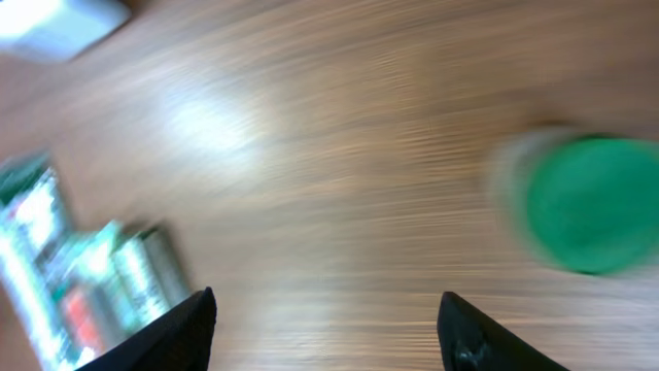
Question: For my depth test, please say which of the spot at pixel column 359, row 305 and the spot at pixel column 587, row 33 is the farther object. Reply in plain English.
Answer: The spot at pixel column 359, row 305.

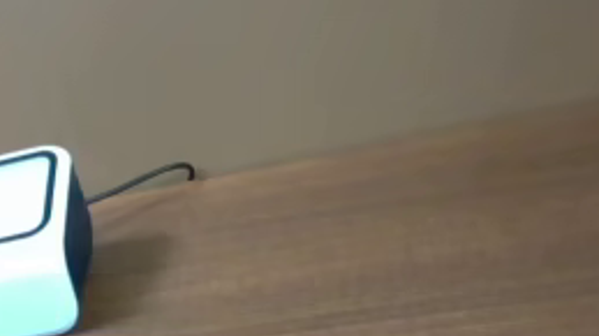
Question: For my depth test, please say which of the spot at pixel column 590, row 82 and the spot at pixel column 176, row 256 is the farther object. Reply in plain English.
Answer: The spot at pixel column 590, row 82.

